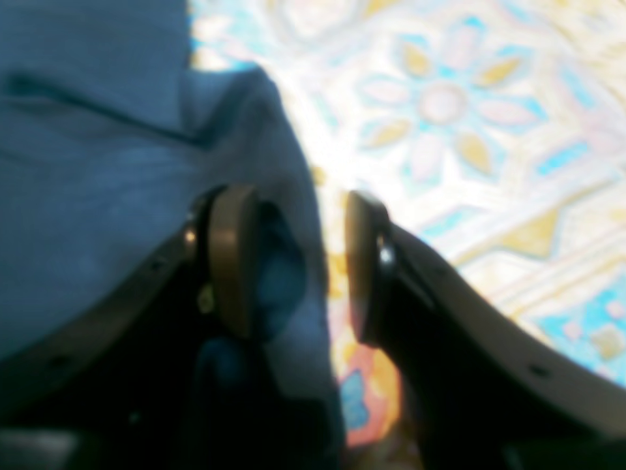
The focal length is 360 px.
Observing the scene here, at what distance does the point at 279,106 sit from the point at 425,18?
0.067 meters

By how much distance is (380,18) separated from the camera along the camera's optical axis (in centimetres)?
14.3

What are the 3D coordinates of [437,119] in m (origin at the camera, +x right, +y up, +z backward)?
(0.043, 0.041, -0.128)

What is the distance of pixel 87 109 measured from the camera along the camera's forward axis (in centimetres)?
13.4

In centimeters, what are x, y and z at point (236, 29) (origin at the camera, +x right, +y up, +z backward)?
(-3.3, 8.9, -15.2)

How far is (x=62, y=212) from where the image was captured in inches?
4.85

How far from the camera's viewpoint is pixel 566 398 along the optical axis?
0.164 ft

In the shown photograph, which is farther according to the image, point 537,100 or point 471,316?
point 537,100

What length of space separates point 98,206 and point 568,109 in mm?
164

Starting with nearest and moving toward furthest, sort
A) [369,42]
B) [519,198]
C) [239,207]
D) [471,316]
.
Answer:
[471,316], [239,207], [519,198], [369,42]

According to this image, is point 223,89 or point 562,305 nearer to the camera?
point 562,305

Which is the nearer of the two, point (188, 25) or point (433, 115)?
point (433, 115)

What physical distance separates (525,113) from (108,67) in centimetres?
15.5

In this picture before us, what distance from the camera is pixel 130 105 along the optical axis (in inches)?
5.15

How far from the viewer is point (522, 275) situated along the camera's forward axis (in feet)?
0.362

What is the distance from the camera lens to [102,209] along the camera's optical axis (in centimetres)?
12.2

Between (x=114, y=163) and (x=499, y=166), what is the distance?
134 millimetres

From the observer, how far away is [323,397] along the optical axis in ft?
0.325

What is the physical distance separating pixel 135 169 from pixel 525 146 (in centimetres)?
13.4

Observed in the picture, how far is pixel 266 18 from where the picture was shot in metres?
0.152

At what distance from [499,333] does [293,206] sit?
0.225 ft

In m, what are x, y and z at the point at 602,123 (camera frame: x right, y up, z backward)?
(0.093, 0.036, -0.119)

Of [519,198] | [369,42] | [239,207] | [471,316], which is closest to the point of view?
[471,316]
